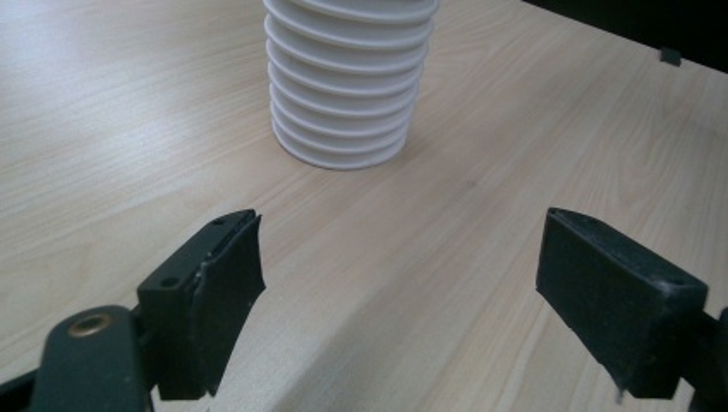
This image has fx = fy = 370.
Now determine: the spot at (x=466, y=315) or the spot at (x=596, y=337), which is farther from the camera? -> The spot at (x=466, y=315).
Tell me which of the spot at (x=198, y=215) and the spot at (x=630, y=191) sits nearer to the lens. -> The spot at (x=198, y=215).
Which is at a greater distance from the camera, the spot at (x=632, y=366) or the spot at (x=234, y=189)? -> The spot at (x=234, y=189).
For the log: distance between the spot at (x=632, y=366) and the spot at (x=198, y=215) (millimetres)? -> 175 mm.
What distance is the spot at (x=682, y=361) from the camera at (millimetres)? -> 64 mm.
